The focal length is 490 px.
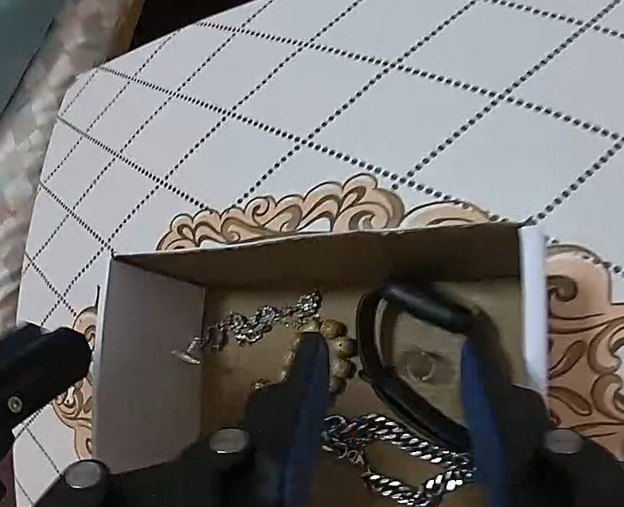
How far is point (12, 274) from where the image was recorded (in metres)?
0.41

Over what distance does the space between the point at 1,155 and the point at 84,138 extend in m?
0.14

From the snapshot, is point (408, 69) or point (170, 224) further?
point (170, 224)

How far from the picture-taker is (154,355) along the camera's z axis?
229mm

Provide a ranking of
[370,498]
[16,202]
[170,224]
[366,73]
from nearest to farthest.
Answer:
[370,498], [366,73], [170,224], [16,202]

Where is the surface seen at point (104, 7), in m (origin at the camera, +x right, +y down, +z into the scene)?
(-0.253, -0.276, 0.484)

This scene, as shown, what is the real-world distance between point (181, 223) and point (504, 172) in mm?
188

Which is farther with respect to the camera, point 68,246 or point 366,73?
point 68,246

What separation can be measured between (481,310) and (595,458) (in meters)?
0.13

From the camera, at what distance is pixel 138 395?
0.22m

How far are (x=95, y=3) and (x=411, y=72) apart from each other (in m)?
0.43

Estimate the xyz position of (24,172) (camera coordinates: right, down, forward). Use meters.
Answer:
(-0.292, -0.074, 0.427)

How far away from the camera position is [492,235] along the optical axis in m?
0.14

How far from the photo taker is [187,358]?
0.817 ft

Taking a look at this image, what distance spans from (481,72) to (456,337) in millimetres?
131

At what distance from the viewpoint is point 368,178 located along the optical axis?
0.784 feet

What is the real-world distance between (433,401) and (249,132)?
182mm

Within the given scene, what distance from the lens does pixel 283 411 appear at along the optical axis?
0.09 metres

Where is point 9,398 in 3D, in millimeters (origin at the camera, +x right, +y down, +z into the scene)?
(-90, 43, 119)

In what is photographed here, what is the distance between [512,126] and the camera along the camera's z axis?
0.21 metres

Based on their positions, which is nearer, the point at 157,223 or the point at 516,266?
the point at 516,266

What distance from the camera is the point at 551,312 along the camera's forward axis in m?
0.18

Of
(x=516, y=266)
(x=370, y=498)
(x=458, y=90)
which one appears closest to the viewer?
(x=516, y=266)
